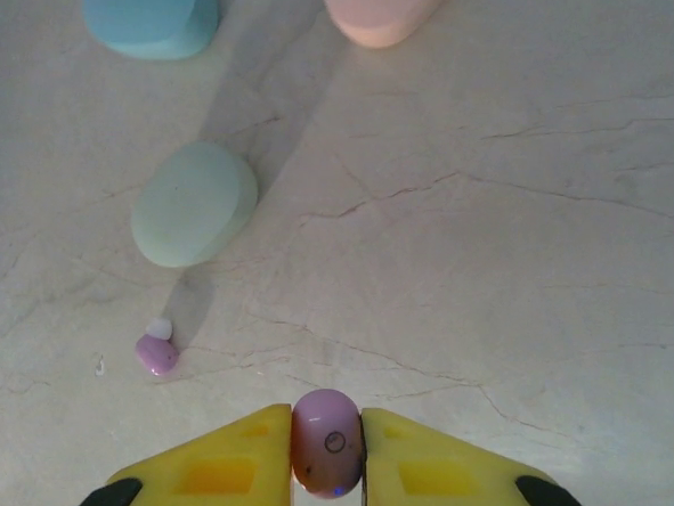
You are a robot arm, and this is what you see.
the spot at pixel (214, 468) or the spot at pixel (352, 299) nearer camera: the spot at pixel (214, 468)
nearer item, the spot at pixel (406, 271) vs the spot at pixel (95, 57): the spot at pixel (406, 271)
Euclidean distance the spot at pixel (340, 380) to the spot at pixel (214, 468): 13 centimetres
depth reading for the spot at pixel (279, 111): 20 centimetres
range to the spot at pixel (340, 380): 20 centimetres
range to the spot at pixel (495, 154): 18 centimetres
